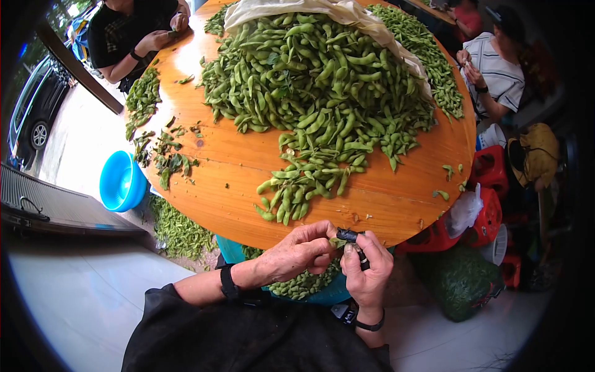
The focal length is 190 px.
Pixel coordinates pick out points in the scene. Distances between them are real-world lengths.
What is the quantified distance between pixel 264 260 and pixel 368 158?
0.259 meters

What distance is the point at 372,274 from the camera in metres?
0.214

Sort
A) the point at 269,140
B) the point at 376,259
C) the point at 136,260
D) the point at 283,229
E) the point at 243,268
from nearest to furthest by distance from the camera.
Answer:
the point at 376,259, the point at 243,268, the point at 283,229, the point at 269,140, the point at 136,260

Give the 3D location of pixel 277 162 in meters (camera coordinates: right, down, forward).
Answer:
(-0.018, -0.024, 0.344)

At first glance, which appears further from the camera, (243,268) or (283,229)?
(283,229)

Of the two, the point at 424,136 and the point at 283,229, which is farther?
the point at 424,136

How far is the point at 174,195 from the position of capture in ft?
1.058

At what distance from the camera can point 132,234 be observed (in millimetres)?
959

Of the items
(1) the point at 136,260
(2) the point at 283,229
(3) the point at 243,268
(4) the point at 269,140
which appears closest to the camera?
(3) the point at 243,268

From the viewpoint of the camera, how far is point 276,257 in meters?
0.240

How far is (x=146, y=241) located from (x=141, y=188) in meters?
0.358

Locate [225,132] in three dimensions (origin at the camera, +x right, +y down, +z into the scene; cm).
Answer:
(-12.2, -8.5, 35.6)

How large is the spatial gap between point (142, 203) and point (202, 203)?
1095mm

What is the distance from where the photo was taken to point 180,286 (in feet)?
0.830

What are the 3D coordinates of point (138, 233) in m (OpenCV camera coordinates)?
(-1.018, 0.398, 0.956)

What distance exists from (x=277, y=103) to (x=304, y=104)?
51 mm

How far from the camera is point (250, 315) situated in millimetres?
231

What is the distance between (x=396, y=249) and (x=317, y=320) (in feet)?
3.216

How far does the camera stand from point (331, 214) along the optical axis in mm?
324

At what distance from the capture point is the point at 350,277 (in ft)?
0.727

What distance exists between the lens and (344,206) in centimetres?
32.6

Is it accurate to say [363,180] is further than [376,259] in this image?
Yes

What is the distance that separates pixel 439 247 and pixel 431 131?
2.066 feet
